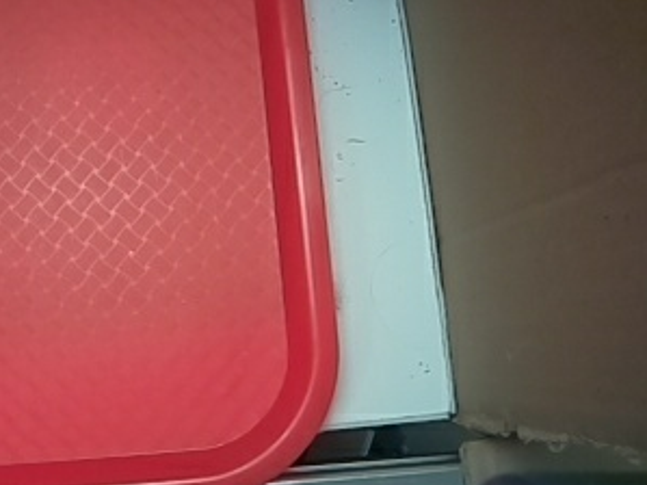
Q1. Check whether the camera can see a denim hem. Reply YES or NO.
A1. NO.

